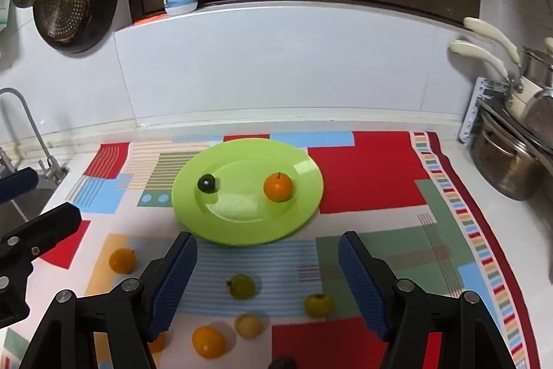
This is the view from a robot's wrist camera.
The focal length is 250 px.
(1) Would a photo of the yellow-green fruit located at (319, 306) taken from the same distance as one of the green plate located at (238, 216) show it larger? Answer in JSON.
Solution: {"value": "no"}
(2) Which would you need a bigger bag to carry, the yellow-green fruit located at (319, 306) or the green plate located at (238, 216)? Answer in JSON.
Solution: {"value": "the green plate"}
